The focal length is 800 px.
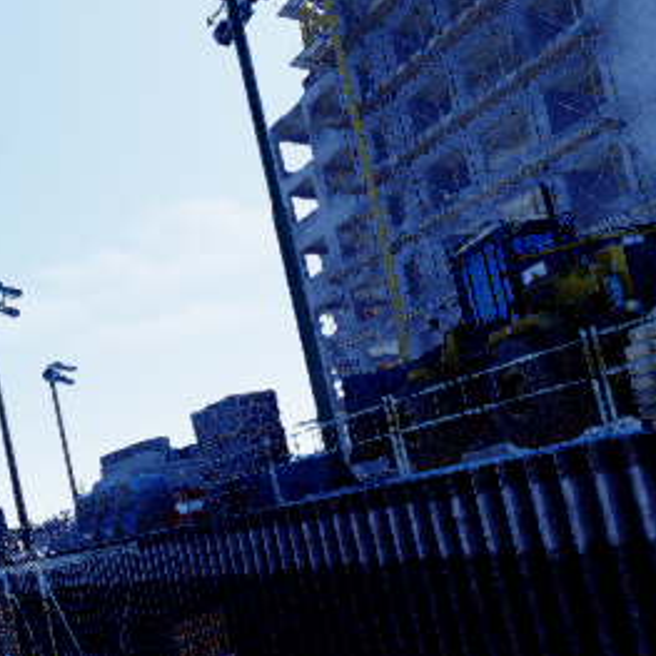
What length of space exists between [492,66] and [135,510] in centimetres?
3284

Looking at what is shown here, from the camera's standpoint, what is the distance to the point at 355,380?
20.5 metres

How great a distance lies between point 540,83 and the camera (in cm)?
3903

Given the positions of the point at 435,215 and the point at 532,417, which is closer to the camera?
the point at 532,417

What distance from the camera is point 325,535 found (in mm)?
14254

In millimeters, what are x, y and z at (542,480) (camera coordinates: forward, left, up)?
(10534, -2832, -2096)

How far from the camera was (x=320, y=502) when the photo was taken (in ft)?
47.1

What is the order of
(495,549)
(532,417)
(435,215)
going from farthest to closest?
(435,215) > (532,417) > (495,549)

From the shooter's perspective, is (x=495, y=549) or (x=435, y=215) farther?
(x=435, y=215)

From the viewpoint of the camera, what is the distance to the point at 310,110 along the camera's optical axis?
173ft

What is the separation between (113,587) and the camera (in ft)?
73.6

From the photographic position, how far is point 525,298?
14727 mm

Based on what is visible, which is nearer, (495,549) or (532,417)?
(495,549)

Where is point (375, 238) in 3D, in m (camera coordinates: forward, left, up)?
(47.87, -2.65, 4.81)

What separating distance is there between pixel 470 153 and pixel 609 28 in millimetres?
8450

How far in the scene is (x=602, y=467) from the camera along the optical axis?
9792mm

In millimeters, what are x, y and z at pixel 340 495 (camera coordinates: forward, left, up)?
(14267, -205, -3134)

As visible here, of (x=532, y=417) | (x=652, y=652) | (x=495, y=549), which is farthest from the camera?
(x=532, y=417)

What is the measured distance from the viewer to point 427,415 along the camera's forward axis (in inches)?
648

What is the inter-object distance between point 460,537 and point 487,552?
543mm

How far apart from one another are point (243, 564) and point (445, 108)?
121 ft

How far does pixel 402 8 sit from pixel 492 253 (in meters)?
32.7

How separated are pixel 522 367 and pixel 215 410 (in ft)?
27.1
